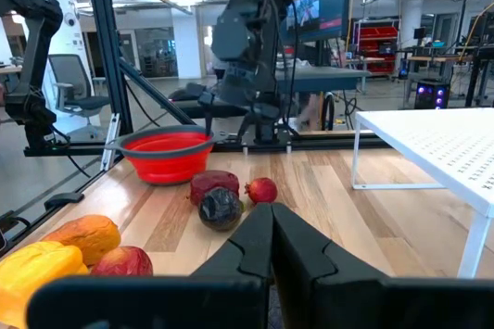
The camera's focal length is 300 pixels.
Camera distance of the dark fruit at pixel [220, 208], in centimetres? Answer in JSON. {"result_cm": 40.5}
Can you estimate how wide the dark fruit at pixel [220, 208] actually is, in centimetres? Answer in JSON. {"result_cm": 5.7}
